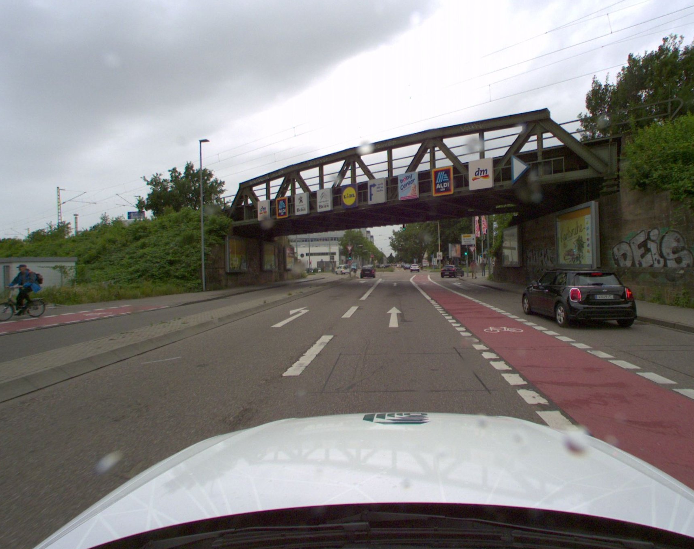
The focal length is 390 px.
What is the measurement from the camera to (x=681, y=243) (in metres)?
10.9

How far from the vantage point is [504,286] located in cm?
2477

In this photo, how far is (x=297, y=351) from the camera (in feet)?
23.8

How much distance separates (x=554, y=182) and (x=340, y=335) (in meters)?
13.8

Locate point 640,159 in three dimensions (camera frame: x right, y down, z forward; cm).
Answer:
(1049, -405, 1288)

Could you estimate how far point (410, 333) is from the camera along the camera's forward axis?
8849 mm

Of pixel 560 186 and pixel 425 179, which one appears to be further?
pixel 425 179

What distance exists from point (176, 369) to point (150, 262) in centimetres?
2504

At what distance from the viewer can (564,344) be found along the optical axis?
7.05m

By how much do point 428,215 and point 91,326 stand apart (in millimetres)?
25121

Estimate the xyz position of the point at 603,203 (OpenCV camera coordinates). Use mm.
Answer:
(10598, -2893, 15078)

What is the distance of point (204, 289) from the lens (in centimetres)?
2781

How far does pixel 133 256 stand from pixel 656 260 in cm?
3112

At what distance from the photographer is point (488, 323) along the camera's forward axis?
9950 millimetres

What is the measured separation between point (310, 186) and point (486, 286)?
14.2 meters

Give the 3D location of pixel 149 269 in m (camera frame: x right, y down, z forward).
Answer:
(-12.76, -0.35, 27.44)

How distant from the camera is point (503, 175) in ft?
64.3

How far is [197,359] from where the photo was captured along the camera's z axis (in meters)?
6.95

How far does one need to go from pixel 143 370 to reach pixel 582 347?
288 inches

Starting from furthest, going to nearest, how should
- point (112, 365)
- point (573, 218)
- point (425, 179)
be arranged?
point (425, 179) → point (573, 218) → point (112, 365)

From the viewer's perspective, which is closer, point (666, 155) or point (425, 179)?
point (666, 155)

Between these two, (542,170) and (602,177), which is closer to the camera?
(602,177)

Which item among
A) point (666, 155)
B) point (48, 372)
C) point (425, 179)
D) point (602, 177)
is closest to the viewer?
point (48, 372)
